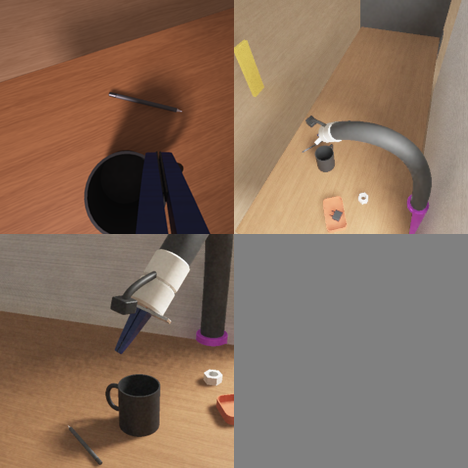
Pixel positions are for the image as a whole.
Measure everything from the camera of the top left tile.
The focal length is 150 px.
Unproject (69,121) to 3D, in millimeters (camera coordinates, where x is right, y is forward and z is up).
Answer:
(-80, 281, -7)

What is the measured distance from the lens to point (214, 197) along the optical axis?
24.3 centimetres

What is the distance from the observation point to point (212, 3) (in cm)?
102.2

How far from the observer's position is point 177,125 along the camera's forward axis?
270mm

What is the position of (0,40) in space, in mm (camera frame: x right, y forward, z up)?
(-690, 1018, 459)

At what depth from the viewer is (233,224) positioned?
23.4 centimetres

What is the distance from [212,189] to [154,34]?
0.311 meters

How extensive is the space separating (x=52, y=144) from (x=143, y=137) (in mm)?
154

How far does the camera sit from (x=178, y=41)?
303 millimetres

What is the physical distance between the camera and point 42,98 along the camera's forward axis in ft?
0.955

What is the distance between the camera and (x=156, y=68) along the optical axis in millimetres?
293

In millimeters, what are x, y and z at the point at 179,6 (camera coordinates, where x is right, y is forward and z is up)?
(436, 1026, 772)

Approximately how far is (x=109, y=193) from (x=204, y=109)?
0.223 metres

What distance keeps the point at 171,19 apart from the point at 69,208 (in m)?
1.192

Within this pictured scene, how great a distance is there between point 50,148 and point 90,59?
0.577 ft

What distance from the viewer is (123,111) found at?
280 millimetres

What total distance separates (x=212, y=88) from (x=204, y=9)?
1105 mm

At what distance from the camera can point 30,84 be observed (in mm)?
297
